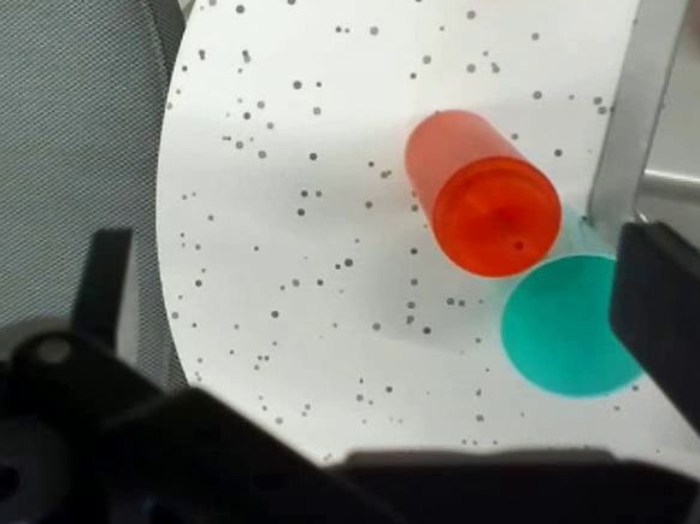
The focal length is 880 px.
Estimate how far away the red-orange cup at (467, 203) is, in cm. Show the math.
Actual size ≈ 3.2 cm
Opposite edges: (435, 236), (518, 153)
Apparent size = √((518 - 435)² + (236 - 153)²) = 117 px
Depth = focal length · actual size / apparent size = 880 · 3.2 / 117 = 24.1 cm
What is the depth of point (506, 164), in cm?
24.0
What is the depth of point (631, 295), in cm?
15.6
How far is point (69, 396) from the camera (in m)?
0.10
